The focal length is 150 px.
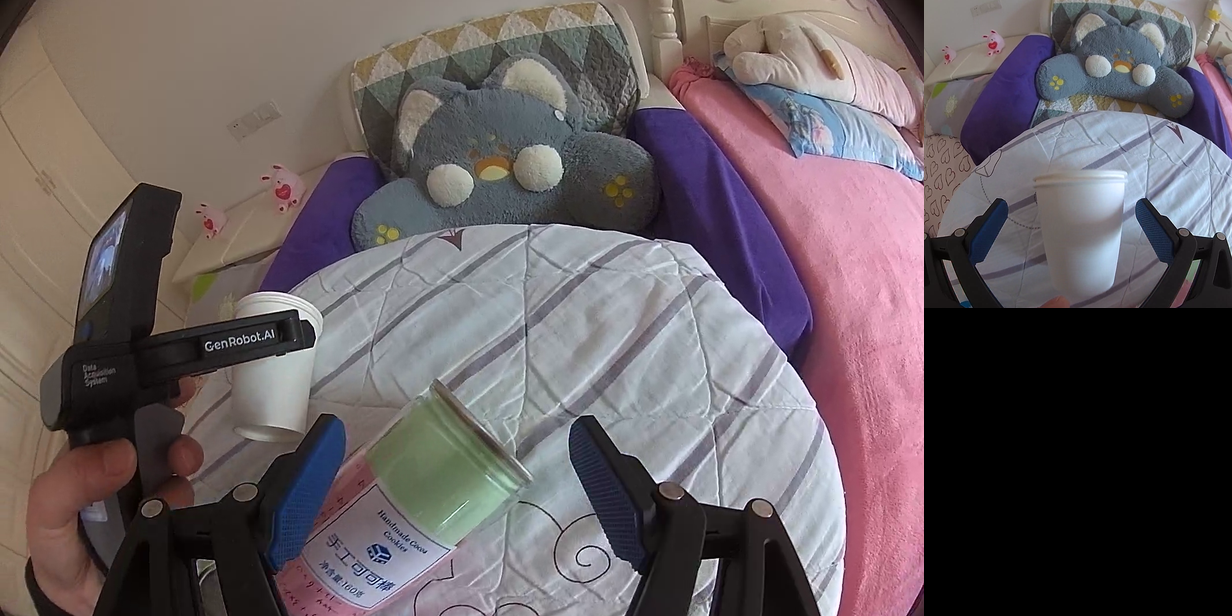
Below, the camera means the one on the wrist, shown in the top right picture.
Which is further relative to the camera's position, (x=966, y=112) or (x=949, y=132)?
(x=949, y=132)

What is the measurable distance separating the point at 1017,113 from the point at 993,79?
0.159 meters

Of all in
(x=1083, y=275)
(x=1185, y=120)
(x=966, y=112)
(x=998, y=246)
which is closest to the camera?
(x=1083, y=275)

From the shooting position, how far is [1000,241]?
12.5cm

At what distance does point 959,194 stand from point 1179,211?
26.3cm

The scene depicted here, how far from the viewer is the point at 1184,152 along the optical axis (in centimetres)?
16.5

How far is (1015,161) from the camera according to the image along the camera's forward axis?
0.160m

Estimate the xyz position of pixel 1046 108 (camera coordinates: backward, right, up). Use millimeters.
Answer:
(-581, -121, 179)

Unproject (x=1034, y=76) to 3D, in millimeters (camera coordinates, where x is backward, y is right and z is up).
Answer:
(-499, -155, 284)

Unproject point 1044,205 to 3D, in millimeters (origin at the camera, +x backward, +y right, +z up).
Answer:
(-94, -21, -33)

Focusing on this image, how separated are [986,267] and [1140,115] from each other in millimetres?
267

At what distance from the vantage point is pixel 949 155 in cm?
61.0

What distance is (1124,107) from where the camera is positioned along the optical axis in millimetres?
593

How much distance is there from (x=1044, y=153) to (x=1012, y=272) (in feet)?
0.447

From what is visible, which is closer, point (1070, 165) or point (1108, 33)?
point (1070, 165)

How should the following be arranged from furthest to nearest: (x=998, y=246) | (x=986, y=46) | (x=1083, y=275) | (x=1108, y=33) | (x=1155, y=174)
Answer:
(x=986, y=46)
(x=1108, y=33)
(x=1155, y=174)
(x=998, y=246)
(x=1083, y=275)

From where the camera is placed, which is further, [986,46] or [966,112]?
[986,46]

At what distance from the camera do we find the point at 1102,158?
0.527ft

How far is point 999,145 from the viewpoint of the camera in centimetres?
37.8

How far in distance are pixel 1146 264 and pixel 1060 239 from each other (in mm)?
107

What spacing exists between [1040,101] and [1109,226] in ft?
1.932

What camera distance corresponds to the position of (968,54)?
714mm

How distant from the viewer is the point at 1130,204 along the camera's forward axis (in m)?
0.143
